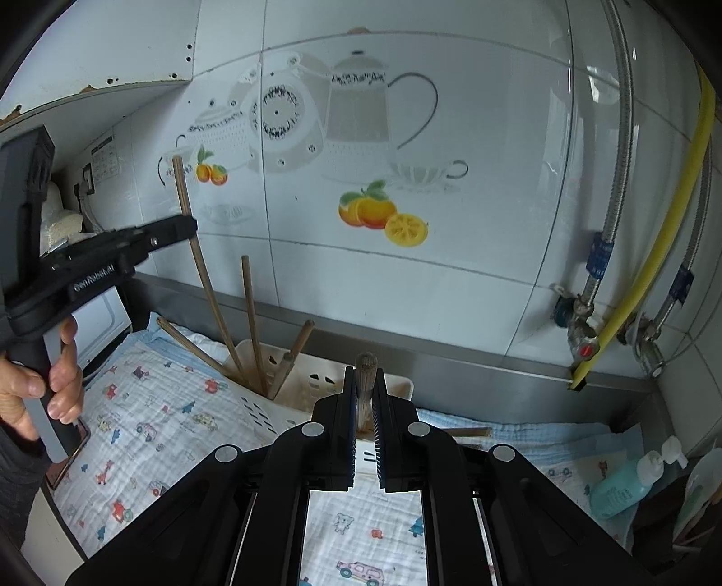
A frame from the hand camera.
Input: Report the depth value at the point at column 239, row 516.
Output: 5.2 cm
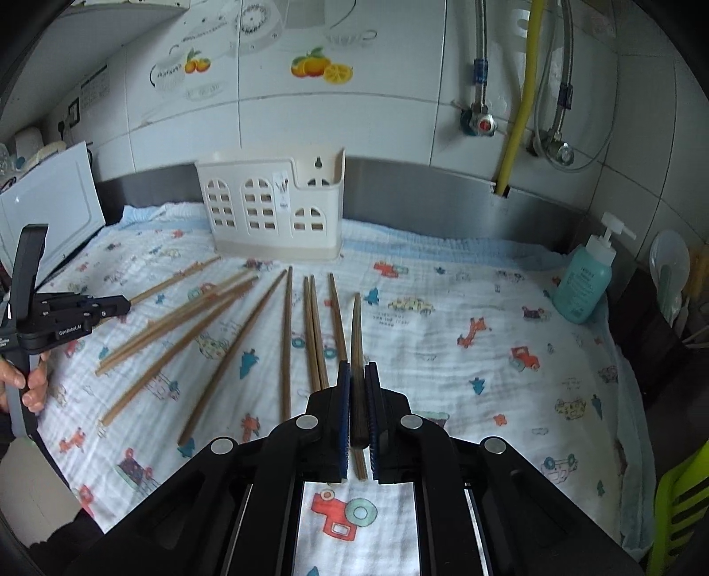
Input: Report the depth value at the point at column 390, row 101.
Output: 32.9 cm
